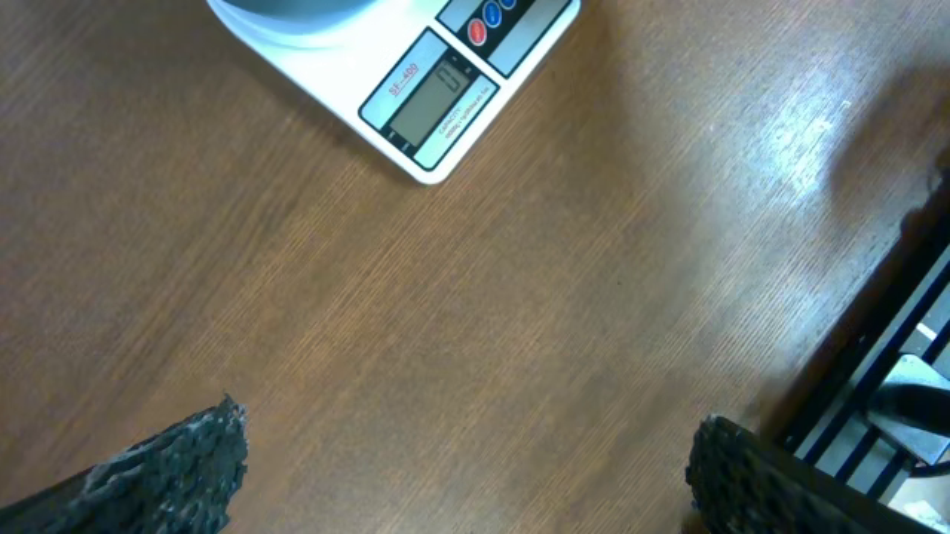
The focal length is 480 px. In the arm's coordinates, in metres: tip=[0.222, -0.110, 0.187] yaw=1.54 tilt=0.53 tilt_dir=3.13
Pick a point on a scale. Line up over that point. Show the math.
Scale: pixel (417, 66)
Where the gripper would land: (476, 347)
Gap right in the image ≈ -0.036 m
Gap up in the image ≈ 0.167 m
Image right, in the arm's axes = (cos(yaw), sin(yaw)) = (cos(1.54), sin(1.54)) = (0.031, 1.000)
Image up, in the arm's axes = (-sin(yaw), cos(yaw)) = (-1.000, 0.031)
Move = gap right * image right + gap up * image up = -0.036 * (0.031, 1.000) + 0.167 * (-1.000, 0.031) = (-0.168, -0.031) m
New position = tip + move = (0.222, -0.110) + (-0.168, -0.031) = (0.054, -0.141) m
Distance to move = sqrt((-0.168)^2 + (-0.031)^2) = 0.171 m
Lined up before moving (within 0.02 m)? 0.171 >= 0.02, so no
